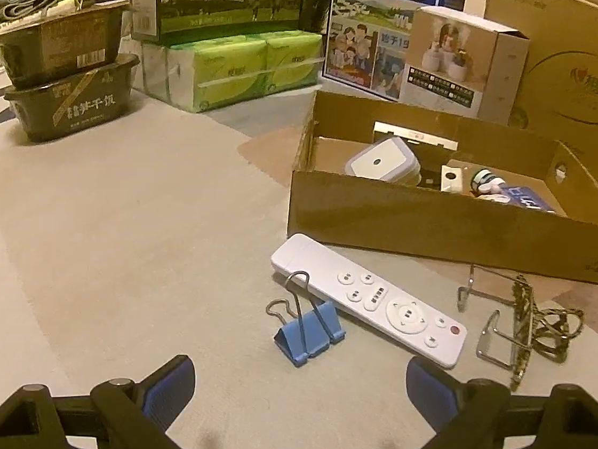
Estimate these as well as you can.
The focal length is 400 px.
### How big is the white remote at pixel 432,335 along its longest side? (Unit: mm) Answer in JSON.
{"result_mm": 146}

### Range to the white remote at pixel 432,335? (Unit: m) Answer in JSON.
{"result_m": 0.251}

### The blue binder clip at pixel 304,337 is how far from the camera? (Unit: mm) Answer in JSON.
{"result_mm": 238}

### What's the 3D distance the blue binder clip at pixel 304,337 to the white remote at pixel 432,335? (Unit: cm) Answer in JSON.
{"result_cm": 8.6}

